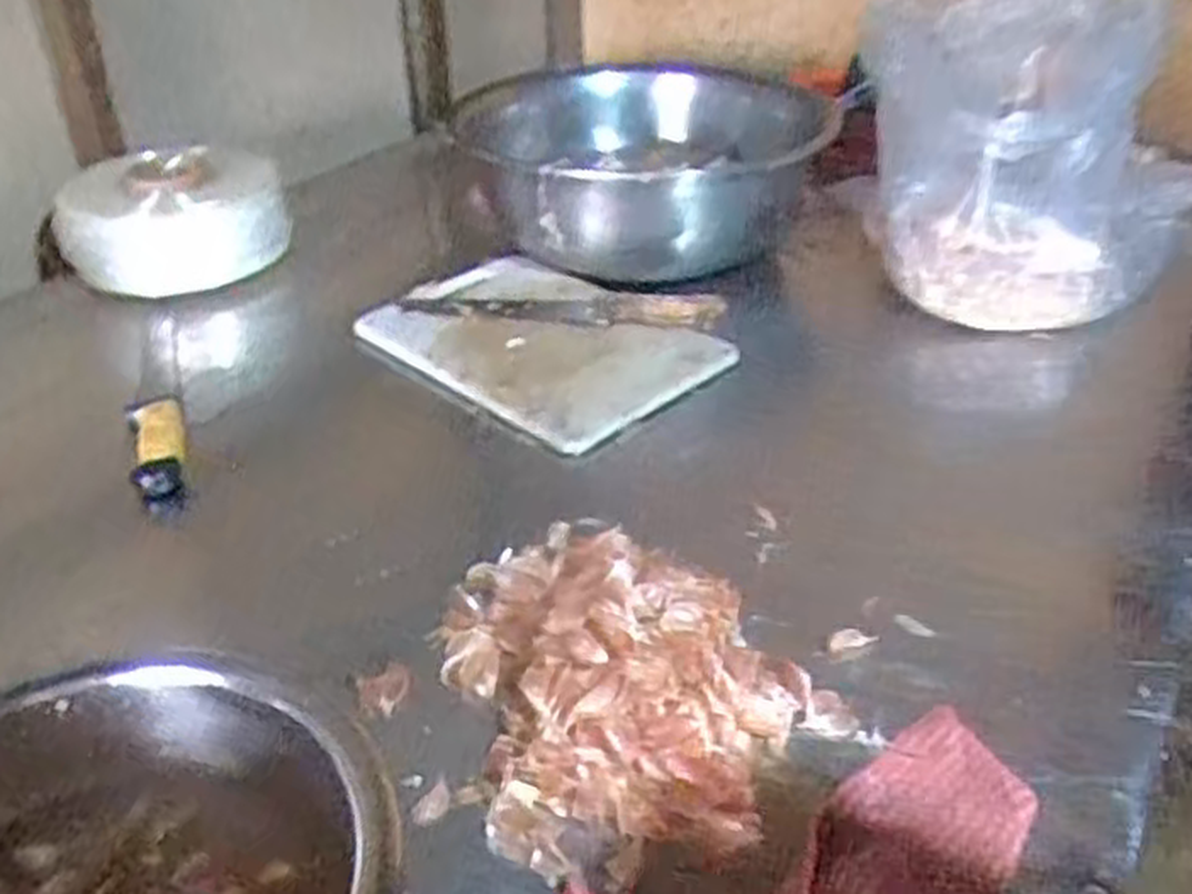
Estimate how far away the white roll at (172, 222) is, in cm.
116.5
